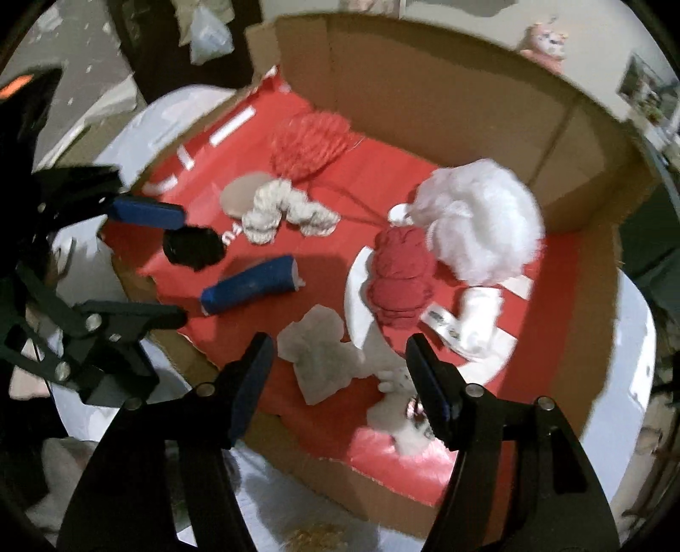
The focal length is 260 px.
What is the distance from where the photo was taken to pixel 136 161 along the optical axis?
28.8 centimetres

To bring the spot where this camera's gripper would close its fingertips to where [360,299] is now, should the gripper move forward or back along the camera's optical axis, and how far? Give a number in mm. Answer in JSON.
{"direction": "forward", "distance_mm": 48}

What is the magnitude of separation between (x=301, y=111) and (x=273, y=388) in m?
0.270

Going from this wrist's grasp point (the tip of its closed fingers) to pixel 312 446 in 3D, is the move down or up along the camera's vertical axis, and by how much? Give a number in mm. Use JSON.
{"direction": "down", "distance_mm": 68}

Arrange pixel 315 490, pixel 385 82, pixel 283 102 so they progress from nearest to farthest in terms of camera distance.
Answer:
pixel 315 490 < pixel 385 82 < pixel 283 102

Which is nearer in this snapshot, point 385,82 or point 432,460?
point 432,460

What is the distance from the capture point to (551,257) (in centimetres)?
17.7

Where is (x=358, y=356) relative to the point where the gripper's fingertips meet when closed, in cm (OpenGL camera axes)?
(1.1, -1.7, -2.7)

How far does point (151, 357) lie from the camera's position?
0.559 ft

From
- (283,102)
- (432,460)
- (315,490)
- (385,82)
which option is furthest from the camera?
(283,102)

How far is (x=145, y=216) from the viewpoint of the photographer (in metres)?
0.133

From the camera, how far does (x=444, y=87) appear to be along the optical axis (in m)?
0.157

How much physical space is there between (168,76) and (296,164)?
3.981 ft

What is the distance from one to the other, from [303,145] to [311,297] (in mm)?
118

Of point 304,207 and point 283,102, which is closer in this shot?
point 304,207

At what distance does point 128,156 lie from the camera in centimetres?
29.8

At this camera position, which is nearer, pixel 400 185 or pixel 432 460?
pixel 432 460

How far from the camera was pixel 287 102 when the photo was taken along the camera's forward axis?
245 millimetres

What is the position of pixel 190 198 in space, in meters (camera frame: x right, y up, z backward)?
(-0.137, 0.067, -0.210)

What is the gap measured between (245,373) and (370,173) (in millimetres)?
201

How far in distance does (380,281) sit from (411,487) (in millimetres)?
138

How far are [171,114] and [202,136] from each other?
0.837 ft

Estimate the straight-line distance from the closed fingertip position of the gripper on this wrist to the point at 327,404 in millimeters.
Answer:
51

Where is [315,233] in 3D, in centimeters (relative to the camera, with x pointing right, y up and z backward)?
(-1.6, 2.8, -19.5)

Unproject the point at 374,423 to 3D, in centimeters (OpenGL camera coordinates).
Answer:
(2.2, -9.0, -13.6)

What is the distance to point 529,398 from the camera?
12.3 centimetres

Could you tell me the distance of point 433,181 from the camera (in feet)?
0.588
